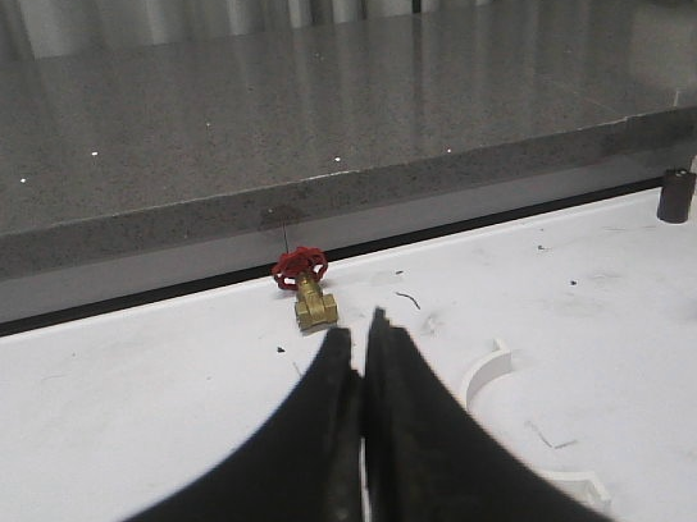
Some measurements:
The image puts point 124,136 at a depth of 27.8 in.
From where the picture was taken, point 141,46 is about 42.2 in away.
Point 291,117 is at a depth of 28.5 in.
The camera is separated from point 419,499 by 2.8 in.
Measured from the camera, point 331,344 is 4.7 in away.
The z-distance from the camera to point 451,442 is 3.2 in.
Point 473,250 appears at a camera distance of 25.0 in.
